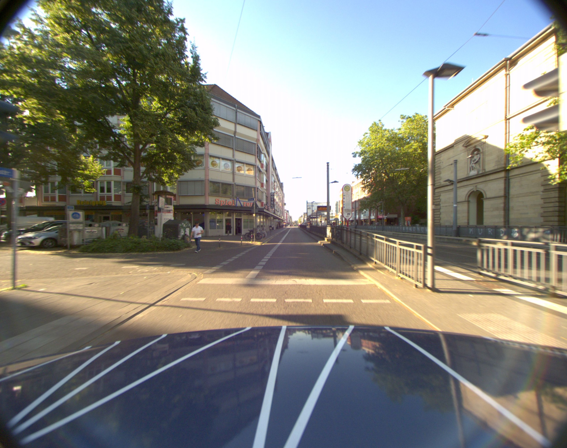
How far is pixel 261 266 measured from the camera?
7.61 metres

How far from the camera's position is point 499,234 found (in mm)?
13040

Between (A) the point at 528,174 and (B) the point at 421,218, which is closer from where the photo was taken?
(A) the point at 528,174

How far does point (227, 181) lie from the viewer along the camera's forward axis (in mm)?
24264

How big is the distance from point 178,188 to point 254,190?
918 centimetres

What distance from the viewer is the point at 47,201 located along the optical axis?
23.3 metres

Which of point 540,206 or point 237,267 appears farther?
point 540,206

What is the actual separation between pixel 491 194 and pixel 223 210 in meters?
27.3

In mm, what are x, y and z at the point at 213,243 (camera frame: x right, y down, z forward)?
(-5877, 1396, 16405)

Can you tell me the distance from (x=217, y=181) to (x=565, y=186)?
29694mm

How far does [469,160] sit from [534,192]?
6.99 metres

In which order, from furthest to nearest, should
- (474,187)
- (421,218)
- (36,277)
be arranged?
(421,218) → (474,187) → (36,277)

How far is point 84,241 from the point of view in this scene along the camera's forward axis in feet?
37.1

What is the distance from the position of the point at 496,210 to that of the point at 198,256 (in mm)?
25827

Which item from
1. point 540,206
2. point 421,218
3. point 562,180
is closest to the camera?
point 562,180

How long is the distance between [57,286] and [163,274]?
2.38 meters

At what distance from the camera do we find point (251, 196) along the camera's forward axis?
87.3 feet

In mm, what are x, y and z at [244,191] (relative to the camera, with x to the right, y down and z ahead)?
(-5258, -4551, 26029)

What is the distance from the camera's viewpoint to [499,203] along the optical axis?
18357mm

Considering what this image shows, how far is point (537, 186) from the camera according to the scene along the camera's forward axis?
15.7m

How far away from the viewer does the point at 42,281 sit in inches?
225

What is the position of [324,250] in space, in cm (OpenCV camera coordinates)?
(227, 140, 1130)
